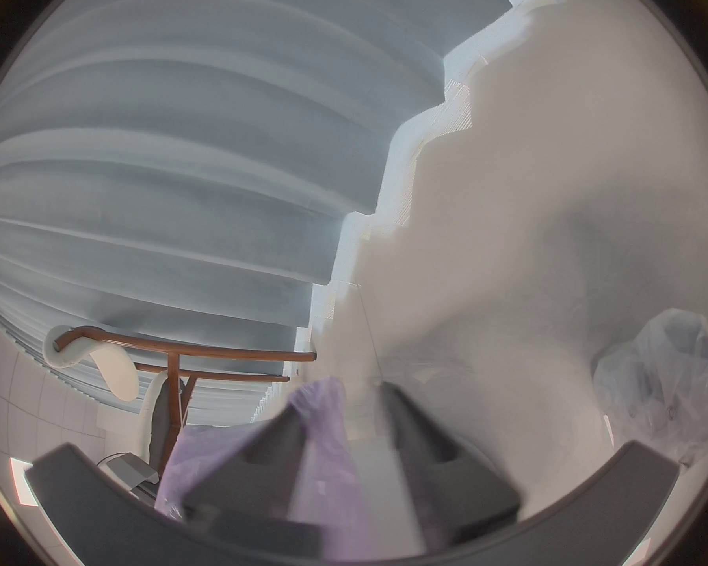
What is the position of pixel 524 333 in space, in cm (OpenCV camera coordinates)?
(14.6, 4.2, 14.1)

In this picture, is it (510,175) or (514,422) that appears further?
(510,175)

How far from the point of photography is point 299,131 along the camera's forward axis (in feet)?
0.87

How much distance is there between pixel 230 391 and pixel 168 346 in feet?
2.86

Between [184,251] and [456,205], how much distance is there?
0.45 metres

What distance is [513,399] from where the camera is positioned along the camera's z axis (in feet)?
0.45

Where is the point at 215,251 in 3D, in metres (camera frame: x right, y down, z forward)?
(-0.263, -0.060, 0.341)

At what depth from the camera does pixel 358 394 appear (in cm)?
35.0

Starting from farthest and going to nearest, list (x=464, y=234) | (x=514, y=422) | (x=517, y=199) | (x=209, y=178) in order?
(x=209, y=178) > (x=464, y=234) > (x=517, y=199) > (x=514, y=422)

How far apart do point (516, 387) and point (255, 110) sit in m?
0.46

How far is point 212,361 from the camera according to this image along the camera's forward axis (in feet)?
2.12

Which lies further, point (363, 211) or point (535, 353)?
point (363, 211)

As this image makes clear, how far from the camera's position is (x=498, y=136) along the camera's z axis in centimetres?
17.8

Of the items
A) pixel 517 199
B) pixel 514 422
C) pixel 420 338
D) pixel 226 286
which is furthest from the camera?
pixel 226 286

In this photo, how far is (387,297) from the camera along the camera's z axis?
0.33m

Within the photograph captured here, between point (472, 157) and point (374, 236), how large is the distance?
0.22m

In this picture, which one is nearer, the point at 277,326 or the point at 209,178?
the point at 209,178

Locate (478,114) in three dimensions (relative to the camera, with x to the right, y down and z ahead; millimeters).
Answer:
(167, -227, 201)

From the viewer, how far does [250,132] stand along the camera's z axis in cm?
23.3

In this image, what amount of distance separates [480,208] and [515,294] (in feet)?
0.33

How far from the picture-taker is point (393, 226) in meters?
0.33

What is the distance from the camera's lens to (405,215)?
1.008ft

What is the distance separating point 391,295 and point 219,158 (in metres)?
0.32
